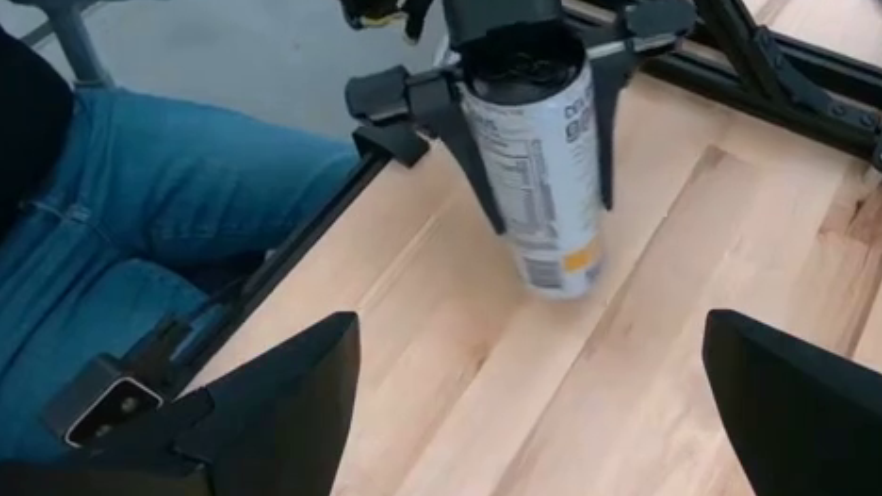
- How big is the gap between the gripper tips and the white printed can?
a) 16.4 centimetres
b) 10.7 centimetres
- a
